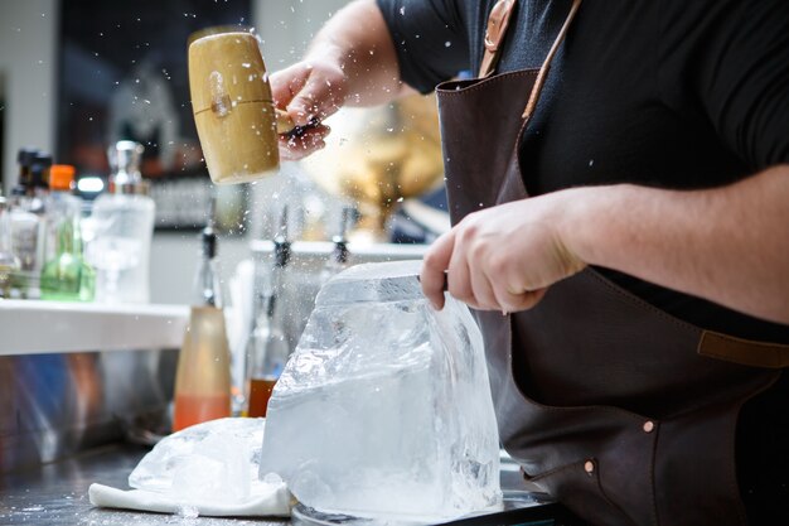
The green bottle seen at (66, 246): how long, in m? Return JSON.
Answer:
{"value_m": 0.21}
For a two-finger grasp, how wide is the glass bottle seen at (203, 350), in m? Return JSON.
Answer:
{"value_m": 0.07}
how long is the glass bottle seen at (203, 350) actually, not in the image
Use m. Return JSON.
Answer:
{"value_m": 0.27}
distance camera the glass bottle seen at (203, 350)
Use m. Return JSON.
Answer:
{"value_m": 1.93}
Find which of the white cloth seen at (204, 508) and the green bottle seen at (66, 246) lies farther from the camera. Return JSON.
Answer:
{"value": "green bottle"}
